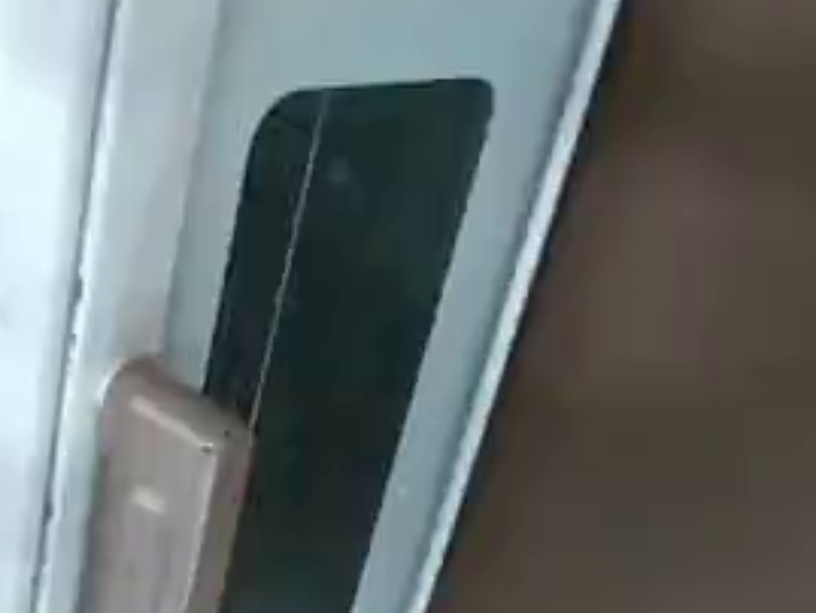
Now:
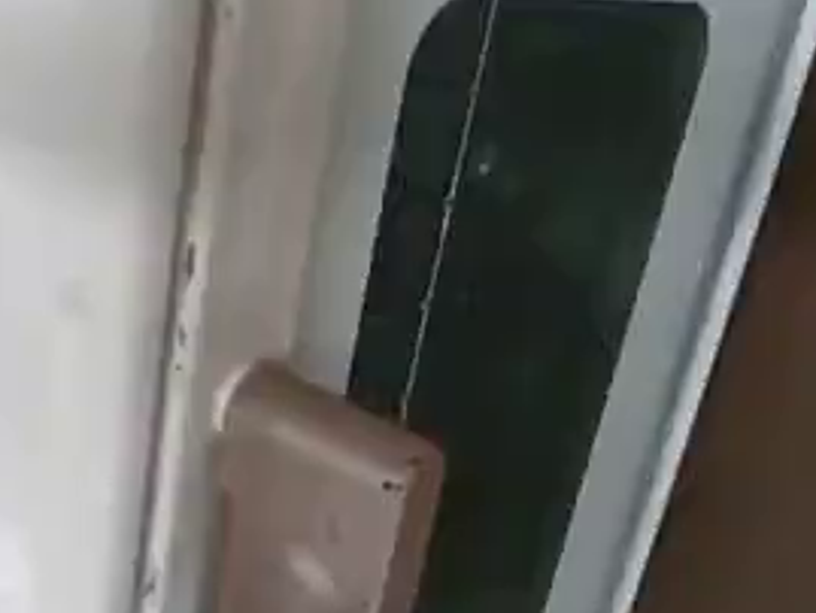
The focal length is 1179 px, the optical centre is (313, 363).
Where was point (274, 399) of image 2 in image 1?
[133, 381]
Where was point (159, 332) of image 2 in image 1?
[61, 338]
